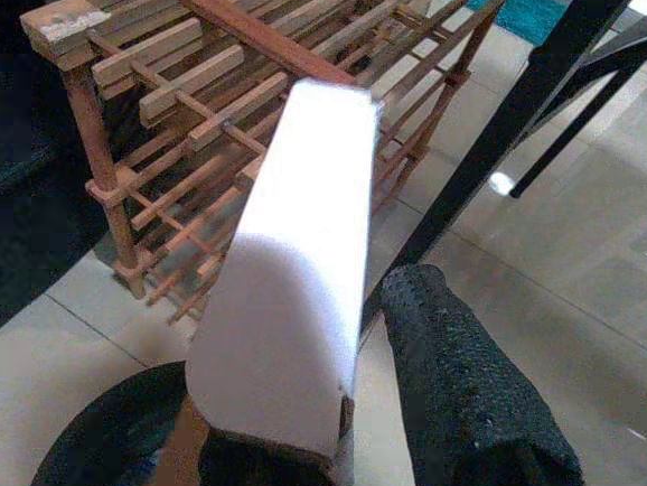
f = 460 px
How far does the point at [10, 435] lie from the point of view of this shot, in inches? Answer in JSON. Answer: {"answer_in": 21.1}
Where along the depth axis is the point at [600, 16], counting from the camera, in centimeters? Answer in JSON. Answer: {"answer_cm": 25.2}
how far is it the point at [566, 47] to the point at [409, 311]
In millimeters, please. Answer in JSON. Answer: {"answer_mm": 254}
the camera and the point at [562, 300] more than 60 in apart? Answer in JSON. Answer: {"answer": false}
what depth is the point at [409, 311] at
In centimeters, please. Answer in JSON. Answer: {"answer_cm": 8.7}
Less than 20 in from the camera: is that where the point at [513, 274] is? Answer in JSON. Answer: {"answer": false}
